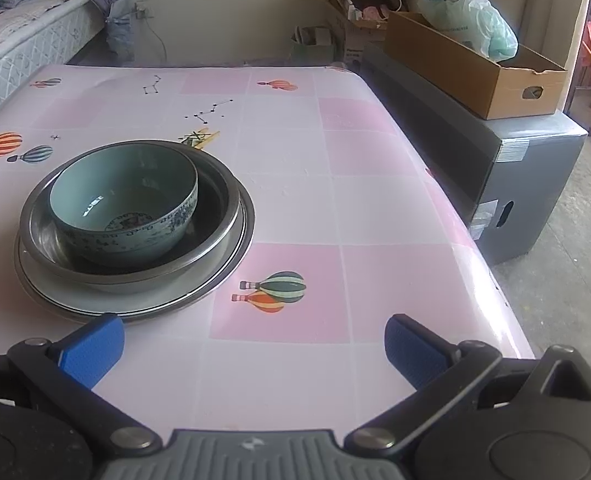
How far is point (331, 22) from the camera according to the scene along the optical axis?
1.623 m

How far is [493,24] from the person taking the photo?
0.787 m

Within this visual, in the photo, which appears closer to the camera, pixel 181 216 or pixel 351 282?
pixel 181 216

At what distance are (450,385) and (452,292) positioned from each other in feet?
0.886

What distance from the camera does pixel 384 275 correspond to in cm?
33.3

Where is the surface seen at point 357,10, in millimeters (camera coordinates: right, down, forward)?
(269, -914, 1453)

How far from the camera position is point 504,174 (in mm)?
770

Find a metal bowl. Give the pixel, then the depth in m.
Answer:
(217,203), 0.314 m

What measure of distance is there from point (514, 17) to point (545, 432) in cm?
151.4

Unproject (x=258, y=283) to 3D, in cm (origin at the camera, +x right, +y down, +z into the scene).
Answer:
(-2.9, 3.4, 31.8)

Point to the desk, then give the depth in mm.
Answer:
(357, 195), 407 mm

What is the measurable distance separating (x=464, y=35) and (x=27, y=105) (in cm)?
92.0

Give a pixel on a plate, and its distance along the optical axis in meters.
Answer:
(94, 301), 0.239 meters

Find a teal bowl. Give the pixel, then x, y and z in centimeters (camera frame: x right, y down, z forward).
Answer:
(124, 208), at (-14.6, -2.6, 32.9)

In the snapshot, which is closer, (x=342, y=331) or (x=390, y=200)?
(x=342, y=331)

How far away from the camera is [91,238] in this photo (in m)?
0.242

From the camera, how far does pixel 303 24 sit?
1749 millimetres

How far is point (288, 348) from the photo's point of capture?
0.913 ft

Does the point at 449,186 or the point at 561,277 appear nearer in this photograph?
the point at 449,186

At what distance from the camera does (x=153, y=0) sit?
1.594m

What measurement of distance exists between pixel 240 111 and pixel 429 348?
1.576 feet
